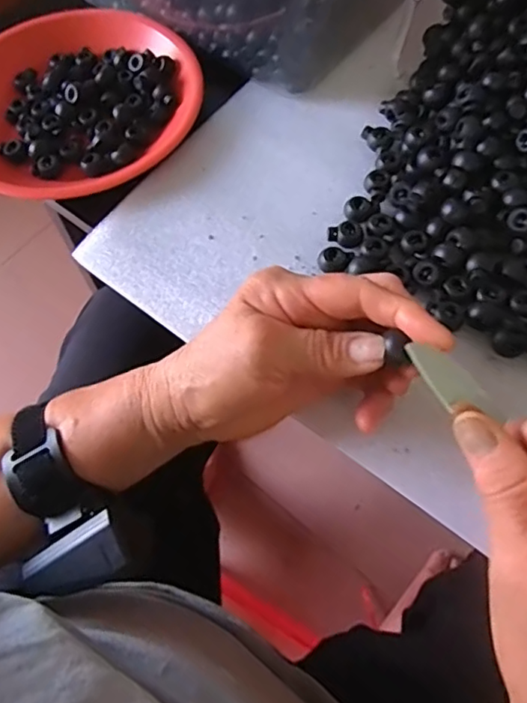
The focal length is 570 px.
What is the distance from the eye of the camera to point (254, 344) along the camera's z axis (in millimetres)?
271

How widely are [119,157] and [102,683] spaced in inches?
12.02

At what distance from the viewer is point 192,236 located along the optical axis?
36.7cm

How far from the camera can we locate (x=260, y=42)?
38.3 centimetres

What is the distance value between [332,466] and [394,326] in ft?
2.653

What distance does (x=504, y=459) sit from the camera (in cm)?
25.8

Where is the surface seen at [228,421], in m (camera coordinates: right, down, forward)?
(-0.019, 0.035, 0.302)

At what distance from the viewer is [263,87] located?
418 mm

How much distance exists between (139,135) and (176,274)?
12.3 cm

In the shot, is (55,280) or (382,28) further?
(55,280)

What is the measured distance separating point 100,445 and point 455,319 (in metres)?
0.210

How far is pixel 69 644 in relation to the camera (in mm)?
266

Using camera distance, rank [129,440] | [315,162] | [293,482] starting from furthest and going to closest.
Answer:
[293,482]
[315,162]
[129,440]

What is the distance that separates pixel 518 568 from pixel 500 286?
16.1 cm

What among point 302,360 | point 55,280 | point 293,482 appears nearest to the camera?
point 302,360

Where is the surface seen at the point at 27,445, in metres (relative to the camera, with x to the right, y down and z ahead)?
(-0.129, 0.050, 0.313)

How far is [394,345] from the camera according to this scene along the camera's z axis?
277 millimetres

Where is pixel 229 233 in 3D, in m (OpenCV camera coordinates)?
(-0.023, -0.078, 0.368)

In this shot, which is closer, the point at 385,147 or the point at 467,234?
the point at 467,234

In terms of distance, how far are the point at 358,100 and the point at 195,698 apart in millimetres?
386

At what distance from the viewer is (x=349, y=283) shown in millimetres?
281

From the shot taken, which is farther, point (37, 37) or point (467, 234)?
point (37, 37)

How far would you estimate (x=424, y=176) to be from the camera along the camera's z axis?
1.216 ft
